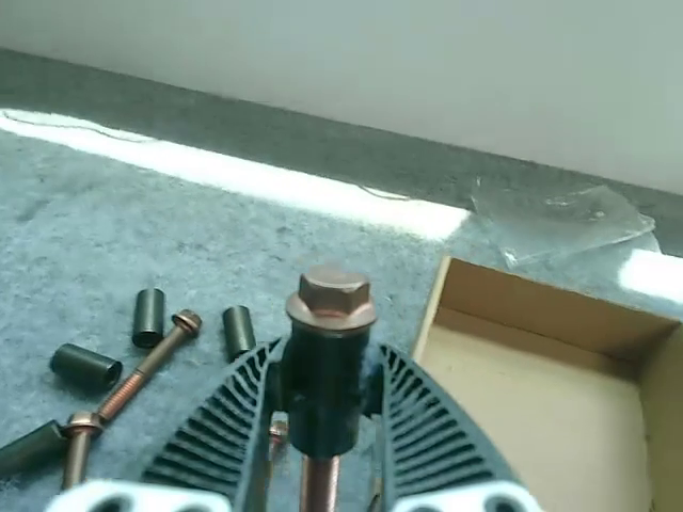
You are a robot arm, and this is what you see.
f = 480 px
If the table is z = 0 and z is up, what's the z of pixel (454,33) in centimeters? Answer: It's 10.4 cm up.
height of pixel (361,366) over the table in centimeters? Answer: It's 16.5 cm up.
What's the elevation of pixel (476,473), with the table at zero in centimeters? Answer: It's 17.9 cm up.
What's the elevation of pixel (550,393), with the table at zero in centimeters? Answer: It's 0.0 cm up.
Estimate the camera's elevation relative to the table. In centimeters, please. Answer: It's 26.1 cm up.
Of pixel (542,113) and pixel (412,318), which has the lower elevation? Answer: It's pixel (412,318).
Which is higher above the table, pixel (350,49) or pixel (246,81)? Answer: It's pixel (350,49).
